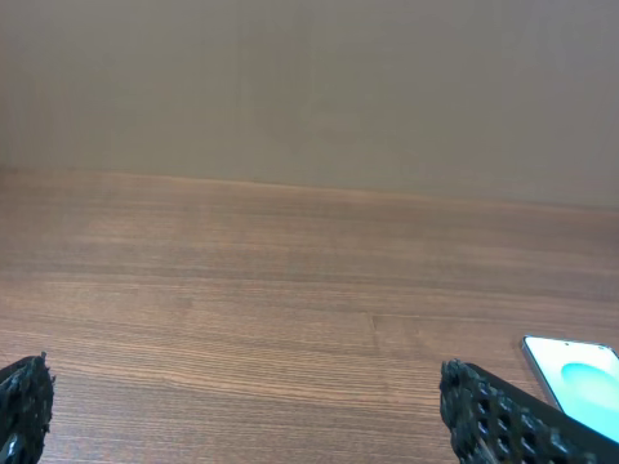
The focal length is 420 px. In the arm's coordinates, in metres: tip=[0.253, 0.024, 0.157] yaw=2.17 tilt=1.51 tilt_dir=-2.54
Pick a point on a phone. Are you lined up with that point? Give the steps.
Phone: at (593, 388)
Going straight down, the gripper lands: below the image
Offset right in the image ≈ 0.260 m
Offset up in the image ≈ 0.146 m
Image right, in the arm's axes = (cos(yaw), sin(yaw)) = (cos(2.17), sin(2.17)) = (-0.564, 0.826)
Image up, in the arm's axes = (-sin(yaw), cos(yaw)) = (-0.826, -0.564)
Move = offset right · image right + offset up · image up = 0.260 · (-0.564, 0.826) + 0.146 · (-0.826, -0.564) = (-0.267, 0.132) m
Target = tip + move = (0.253, 0.024) + (-0.267, 0.132) = (-0.014, 0.156) m
Distance to move = √((-0.267)² + 0.132²) = 0.298 m
Lined up (within 0.02 m)? 0.298 ≥ 0.02, so no
